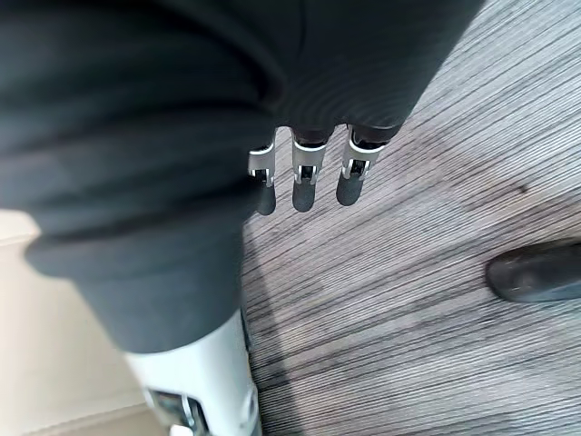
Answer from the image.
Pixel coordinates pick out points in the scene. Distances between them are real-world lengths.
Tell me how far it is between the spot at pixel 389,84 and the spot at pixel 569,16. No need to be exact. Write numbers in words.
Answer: Four hundred seventy-three millimetres
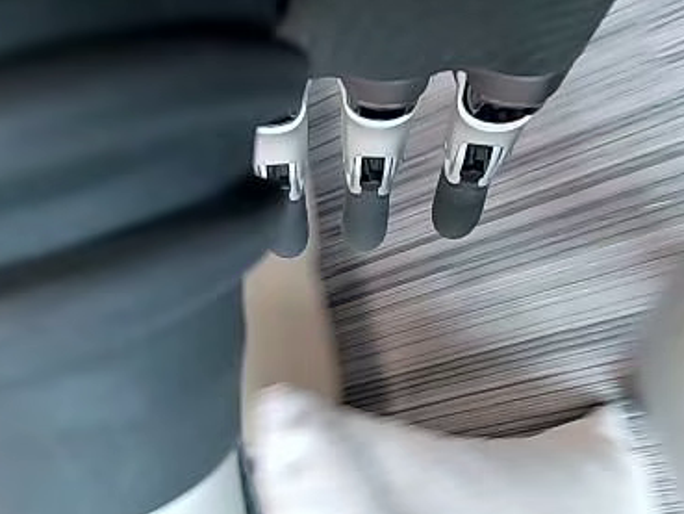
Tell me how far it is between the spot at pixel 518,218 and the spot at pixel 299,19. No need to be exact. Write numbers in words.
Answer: Five hundred forty millimetres
